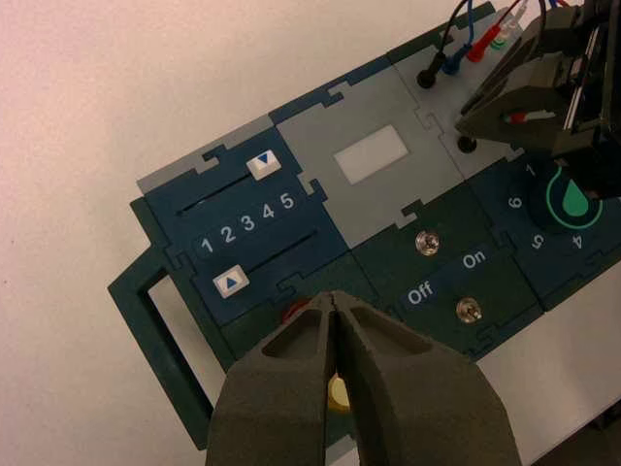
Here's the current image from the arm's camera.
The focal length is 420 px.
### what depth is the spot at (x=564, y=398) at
37.9 centimeters or so.

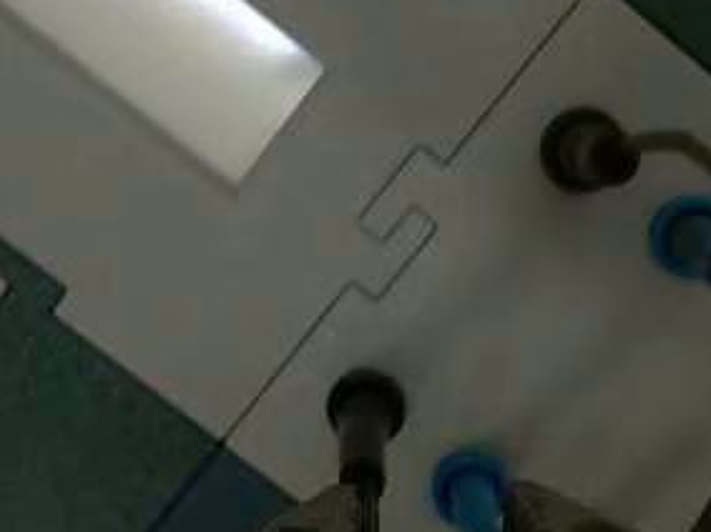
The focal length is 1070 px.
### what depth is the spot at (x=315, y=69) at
17.5 centimeters or so.

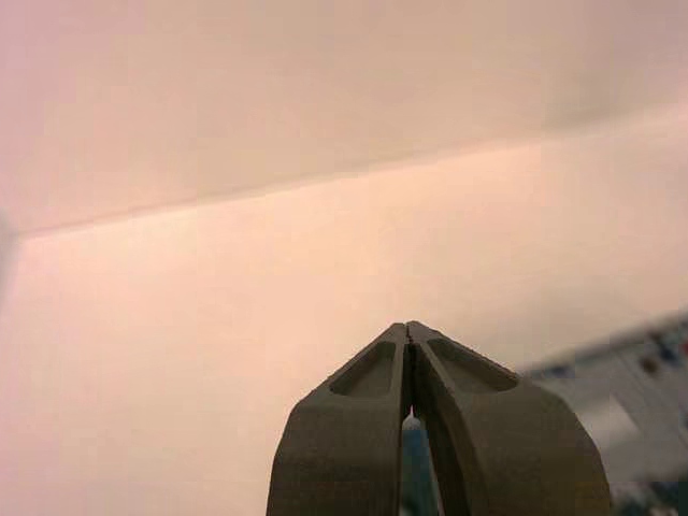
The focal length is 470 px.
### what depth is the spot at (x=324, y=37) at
52.2 centimeters or so.

